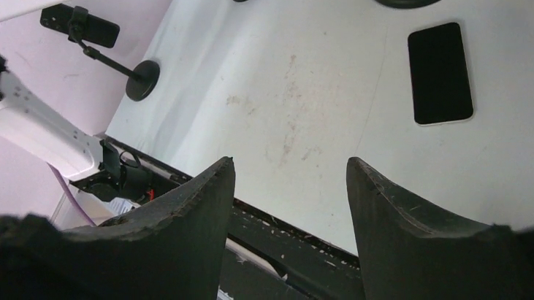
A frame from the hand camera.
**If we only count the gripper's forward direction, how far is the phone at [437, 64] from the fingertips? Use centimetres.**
25.4

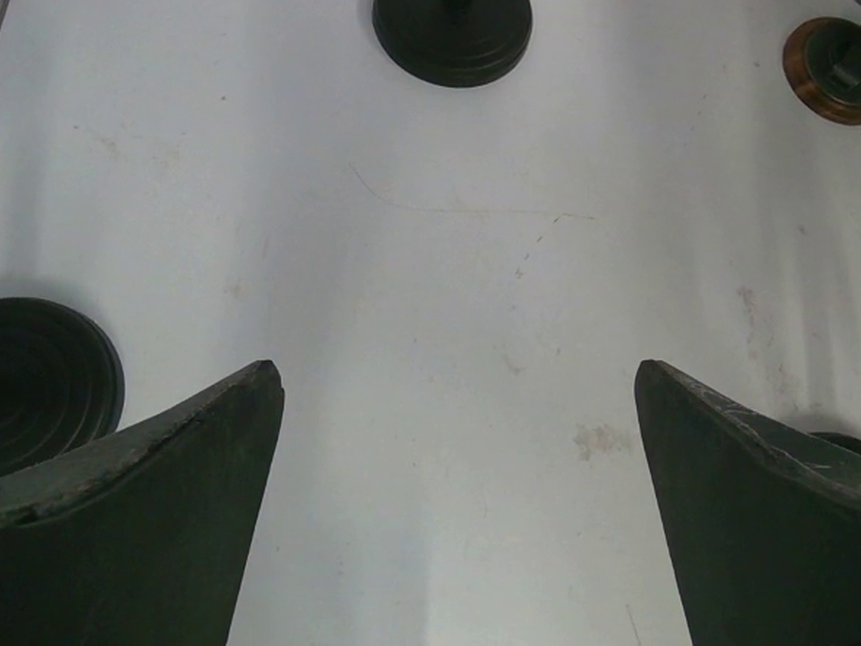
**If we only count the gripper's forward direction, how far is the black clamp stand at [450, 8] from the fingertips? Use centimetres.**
34.7

